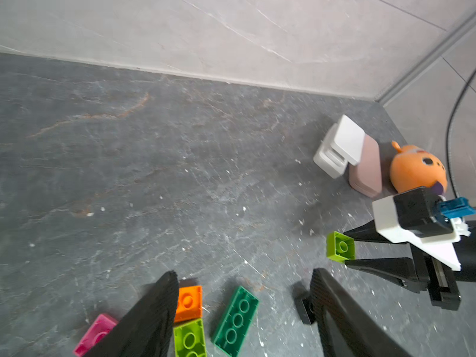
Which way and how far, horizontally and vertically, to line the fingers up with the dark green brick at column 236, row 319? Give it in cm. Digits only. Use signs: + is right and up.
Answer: -1.1, -17.9
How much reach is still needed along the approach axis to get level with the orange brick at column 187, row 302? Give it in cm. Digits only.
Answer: 8.8
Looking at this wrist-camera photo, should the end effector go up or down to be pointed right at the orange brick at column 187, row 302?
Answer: down
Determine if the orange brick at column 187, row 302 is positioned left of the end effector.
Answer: yes
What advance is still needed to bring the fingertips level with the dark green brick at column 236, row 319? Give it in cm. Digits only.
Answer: 8.1
